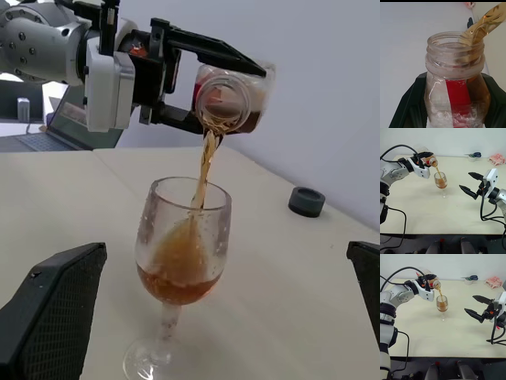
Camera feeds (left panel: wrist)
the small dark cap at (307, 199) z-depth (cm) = 66.8
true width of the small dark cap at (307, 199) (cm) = 6.2
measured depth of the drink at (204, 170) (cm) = 27.9
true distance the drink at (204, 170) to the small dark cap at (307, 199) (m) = 0.440
